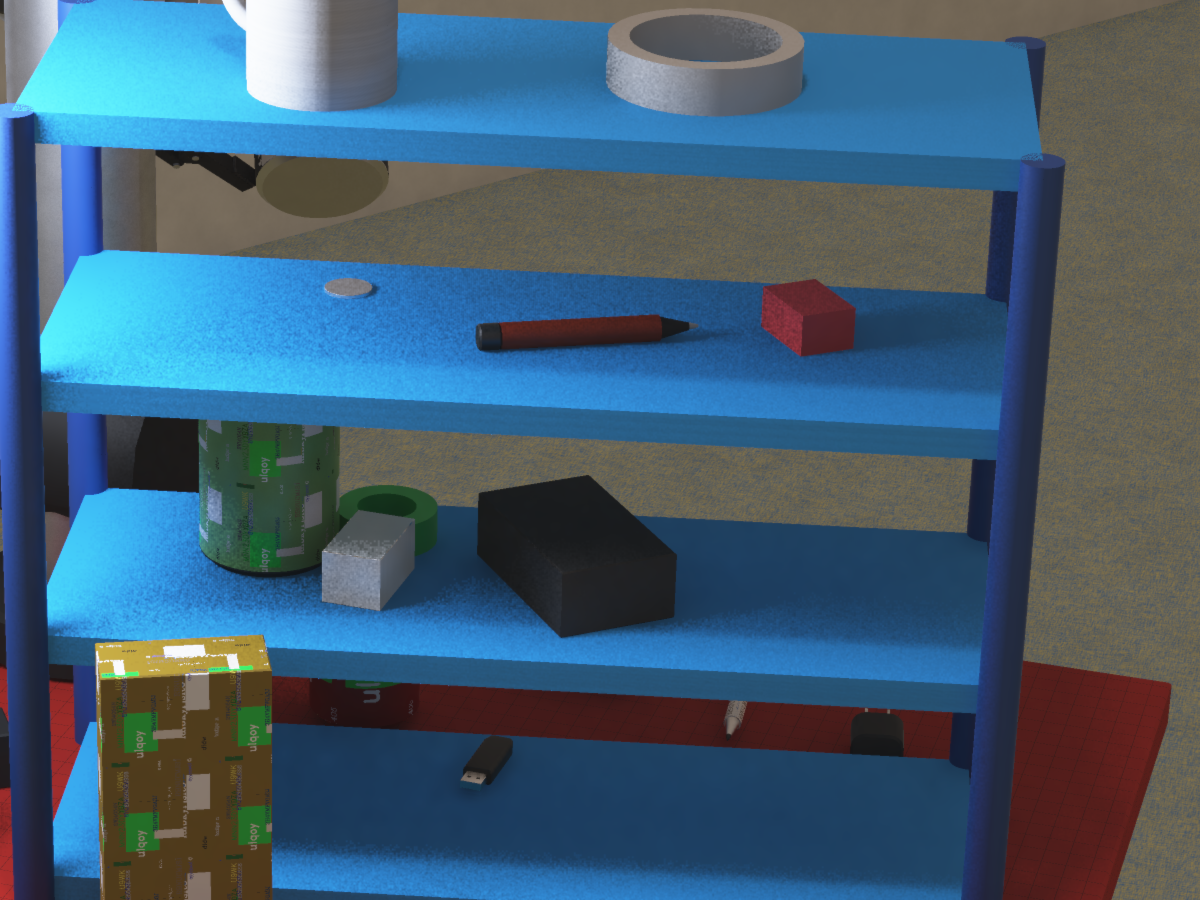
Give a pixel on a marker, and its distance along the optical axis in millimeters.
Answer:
[577, 332], 2002 millimeters

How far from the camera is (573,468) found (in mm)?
4745

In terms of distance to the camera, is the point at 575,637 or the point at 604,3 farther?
the point at 604,3

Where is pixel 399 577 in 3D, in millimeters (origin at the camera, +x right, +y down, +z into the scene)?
(-105, 67, 2064)

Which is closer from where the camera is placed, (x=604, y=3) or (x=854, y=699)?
(x=854, y=699)

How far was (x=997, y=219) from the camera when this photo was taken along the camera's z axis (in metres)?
2.07

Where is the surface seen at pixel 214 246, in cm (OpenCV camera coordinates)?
(-52.2, -27.6, 534.4)

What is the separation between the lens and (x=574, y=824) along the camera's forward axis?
6.977 ft

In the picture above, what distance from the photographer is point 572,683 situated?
2.00 meters

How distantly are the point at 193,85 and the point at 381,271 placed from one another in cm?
20.2

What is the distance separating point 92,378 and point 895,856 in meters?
0.51

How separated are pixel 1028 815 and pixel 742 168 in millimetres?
485

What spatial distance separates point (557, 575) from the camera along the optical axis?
2.01m

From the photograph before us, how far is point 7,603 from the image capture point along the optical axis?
198.8 cm

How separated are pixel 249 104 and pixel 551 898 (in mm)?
450

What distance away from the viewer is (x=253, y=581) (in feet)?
6.78

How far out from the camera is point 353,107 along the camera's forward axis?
1906 millimetres

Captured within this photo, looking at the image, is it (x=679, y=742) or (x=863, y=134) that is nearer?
(x=863, y=134)
